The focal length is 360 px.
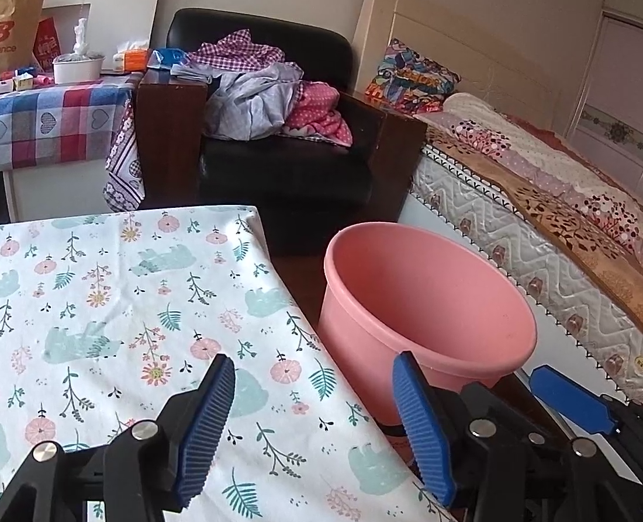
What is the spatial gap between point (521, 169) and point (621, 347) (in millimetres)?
696

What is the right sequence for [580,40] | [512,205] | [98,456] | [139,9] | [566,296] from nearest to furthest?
[98,456] < [566,296] < [512,205] < [139,9] < [580,40]

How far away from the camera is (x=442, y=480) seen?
0.066 metres

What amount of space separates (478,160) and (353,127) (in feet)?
1.469

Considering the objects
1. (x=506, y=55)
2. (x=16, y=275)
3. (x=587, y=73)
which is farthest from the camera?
(x=587, y=73)

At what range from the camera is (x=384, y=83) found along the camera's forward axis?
1471 millimetres

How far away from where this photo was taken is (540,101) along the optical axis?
81.12 inches

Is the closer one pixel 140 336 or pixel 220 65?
pixel 140 336

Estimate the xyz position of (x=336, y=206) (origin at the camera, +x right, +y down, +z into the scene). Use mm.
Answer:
(47, -173, 1136)

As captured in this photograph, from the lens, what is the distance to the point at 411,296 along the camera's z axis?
17.62 inches

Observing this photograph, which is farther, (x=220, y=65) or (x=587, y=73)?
(x=587, y=73)

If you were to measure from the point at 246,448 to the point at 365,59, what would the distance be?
1662 millimetres

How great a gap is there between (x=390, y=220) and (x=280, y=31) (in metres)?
0.895

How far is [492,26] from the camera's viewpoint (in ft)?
5.507

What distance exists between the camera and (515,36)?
176.6 centimetres

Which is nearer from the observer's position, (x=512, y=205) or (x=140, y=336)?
(x=140, y=336)

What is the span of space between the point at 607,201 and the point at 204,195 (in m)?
1.227

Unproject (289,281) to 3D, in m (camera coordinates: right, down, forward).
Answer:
(-0.097, 0.061, 1.098)

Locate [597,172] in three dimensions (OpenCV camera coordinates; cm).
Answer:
(141.3, -46.4, 141.0)

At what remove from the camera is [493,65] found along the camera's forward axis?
1734 millimetres

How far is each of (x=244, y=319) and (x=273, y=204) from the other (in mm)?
786

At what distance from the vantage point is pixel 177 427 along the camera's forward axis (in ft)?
0.256

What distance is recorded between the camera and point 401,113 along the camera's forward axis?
1133 mm
